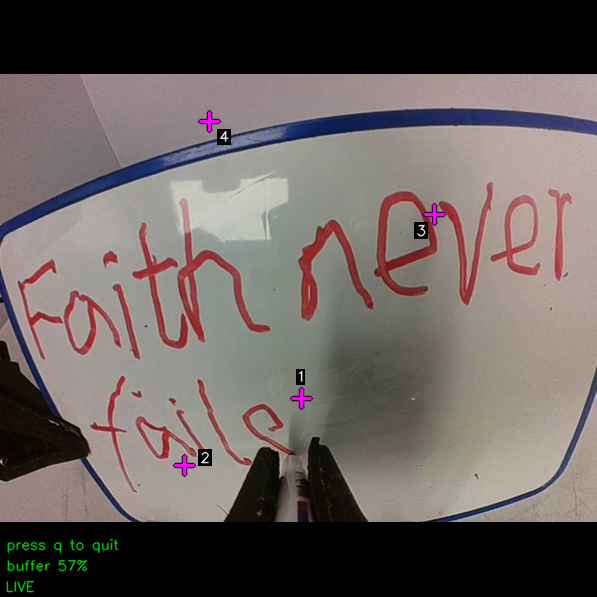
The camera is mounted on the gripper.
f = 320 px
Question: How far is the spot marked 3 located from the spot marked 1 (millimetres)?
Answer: 84 mm

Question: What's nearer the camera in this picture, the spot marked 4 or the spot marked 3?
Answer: the spot marked 3

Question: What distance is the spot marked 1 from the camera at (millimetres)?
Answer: 122 mm

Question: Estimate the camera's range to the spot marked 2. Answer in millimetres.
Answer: 141 mm

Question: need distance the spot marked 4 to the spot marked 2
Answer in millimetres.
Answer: 504 mm

